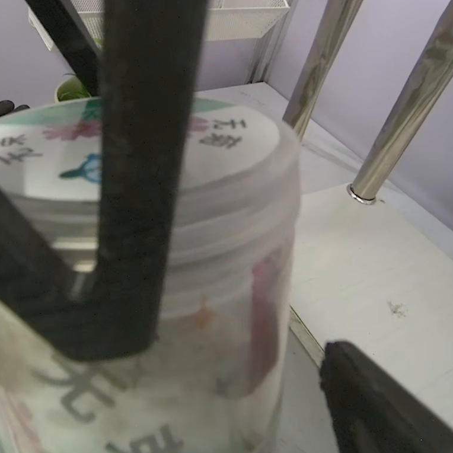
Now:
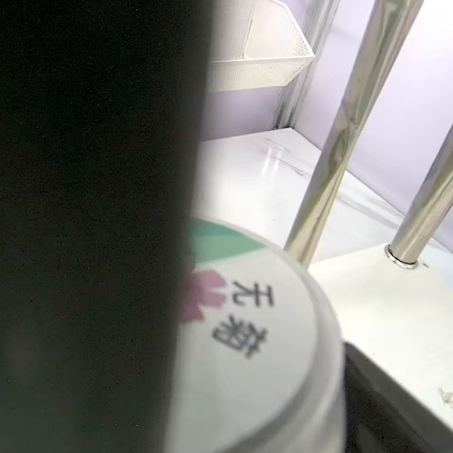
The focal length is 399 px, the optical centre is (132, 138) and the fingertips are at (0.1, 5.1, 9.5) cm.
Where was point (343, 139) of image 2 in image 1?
[313, 76]
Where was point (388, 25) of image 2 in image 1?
out of view
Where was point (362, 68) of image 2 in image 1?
[334, 6]
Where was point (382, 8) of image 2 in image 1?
out of view
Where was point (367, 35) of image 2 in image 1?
out of view
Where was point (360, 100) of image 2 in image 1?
[331, 37]
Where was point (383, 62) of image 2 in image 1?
out of view
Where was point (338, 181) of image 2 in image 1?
[308, 117]
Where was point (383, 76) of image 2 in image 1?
[353, 12]
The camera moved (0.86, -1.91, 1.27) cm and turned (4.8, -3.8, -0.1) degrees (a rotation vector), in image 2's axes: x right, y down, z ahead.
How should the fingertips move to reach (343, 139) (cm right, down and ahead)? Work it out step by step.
Match in image 1: (313, 76)
Lens distortion: small, but non-square pixels can throw off triangulation
Depth ≈ 26.9 cm
Right of the camera = (x − centre x) × depth / focal length = (343 − 132) × 26.9 / 399 = 14.2 cm
Down from the camera = (y − centre y) × depth / focal length = (139 − 138) × 26.9 / 399 = 0.1 cm
Offset = (right, down, depth) − fingertips = (14.2, 0.1, 26.9) − (0.1, 5.1, 9.5) = (14.1, -5.0, 17.4) cm
Between the fingers? no
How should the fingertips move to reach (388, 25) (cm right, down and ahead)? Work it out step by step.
Match in image 1: out of view, so can't triangulate
Depth ≈ 22.9 cm
Right of the camera ≈ 14.7 cm
Down from the camera ≈ -6.0 cm
Offset = (right, down, depth) − fingertips = (14.7, -6.0, 22.9) − (0.1, 5.1, 9.5) = (14.6, -11.1, 13.4) cm
Between the fingers? no
